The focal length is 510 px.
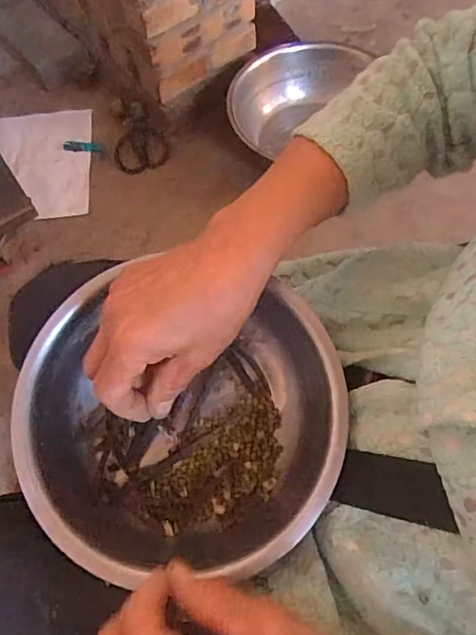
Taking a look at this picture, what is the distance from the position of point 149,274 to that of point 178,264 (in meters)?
0.018

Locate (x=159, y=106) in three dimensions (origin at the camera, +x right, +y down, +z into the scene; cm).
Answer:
(-15.1, -41.9, 99.8)

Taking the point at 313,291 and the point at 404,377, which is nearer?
the point at 404,377

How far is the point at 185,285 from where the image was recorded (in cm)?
27.6

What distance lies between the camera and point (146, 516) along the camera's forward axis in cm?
35.0

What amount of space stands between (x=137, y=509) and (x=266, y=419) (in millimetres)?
107

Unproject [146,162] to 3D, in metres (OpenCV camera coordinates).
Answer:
(-0.173, -0.302, 0.980)

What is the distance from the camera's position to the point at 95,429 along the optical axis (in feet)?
1.195

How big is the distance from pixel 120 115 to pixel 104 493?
33.94 inches

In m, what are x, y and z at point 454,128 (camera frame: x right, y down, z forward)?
(0.141, -0.122, 0.318)

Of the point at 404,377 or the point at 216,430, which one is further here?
the point at 216,430

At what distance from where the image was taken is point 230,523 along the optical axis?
1.138 feet

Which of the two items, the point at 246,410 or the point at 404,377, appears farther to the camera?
the point at 246,410

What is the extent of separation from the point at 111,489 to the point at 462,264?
10.53 inches

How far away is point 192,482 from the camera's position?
1.179ft

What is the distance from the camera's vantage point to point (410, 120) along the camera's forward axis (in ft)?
1.020

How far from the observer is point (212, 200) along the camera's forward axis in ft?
3.172

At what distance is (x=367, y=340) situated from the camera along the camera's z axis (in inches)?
13.51

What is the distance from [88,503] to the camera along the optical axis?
349mm

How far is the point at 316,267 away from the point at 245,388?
117 millimetres

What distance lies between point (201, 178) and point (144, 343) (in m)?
0.749
